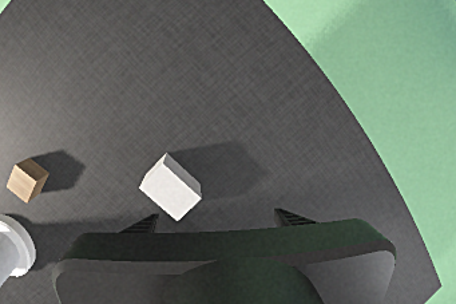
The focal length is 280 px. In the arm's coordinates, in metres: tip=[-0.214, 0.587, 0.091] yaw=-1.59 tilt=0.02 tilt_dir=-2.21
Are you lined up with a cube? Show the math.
Cube: pixel (27, 180)
Going straight down, the gripper lands at: (205, 159)
Offset right in the image ~ -0.196 m
Offset up in the image ~ -0.008 m
Image right, in the arm's axes = (cos(yaw), sin(yaw)) = (cos(-1.59), sin(-1.59)) = (-0.019, -1.000)
Image up, in the arm's axes = (-sin(yaw), cos(yaw)) = (1.000, -0.019)
Move = offset right * image right + offset up * image up = -0.196 * (-0.019, -1.000) + (-0.008) * (1.000, -0.019) = (-0.004, 0.196) m
New position = tip + move = (-0.214, 0.587) + (-0.004, 0.196) = (-0.218, 0.783) m
Length of the move = sqrt((-0.004)**2 + 0.196**2) = 0.196 m
Lined up (within 0.02 m)? 0.196 >= 0.02, so no
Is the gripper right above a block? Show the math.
Block: pixel (171, 186)
Going straight down, the gripper lands at: (205, 159)
Offset right in the image ~ -0.035 m
Offset up in the image ~ -0.014 m
Image right, in the arm's axes = (cos(yaw), sin(yaw)) = (cos(-1.59), sin(-1.59)) = (-0.019, -1.000)
Image up, in the arm's axes = (-sin(yaw), cos(yaw)) = (1.000, -0.019)
Move = offset right * image right + offset up * image up = -0.035 * (-0.019, -1.000) + (-0.014) * (1.000, -0.019) = (-0.013, 0.035) m
New position = tip + move = (-0.214, 0.587) + (-0.013, 0.035) = (-0.227, 0.622) m
Length of the move = sqrt((-0.013)**2 + 0.035**2) = 0.037 m
Lined up (within 0.02 m)? 0.037 >= 0.02, so no
